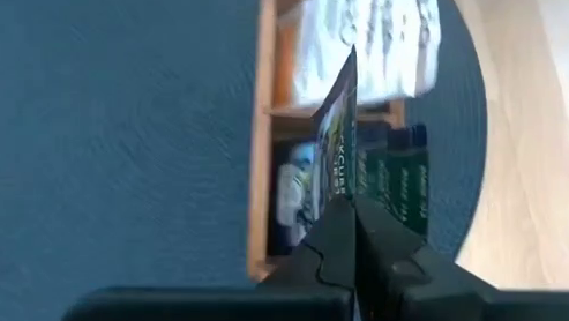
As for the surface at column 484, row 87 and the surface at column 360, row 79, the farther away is the surface at column 484, row 87.
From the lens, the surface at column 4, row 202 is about 23 cm away.
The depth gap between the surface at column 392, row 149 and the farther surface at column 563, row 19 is 9 cm.
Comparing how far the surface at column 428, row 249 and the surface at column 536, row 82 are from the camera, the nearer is the surface at column 428, row 249.
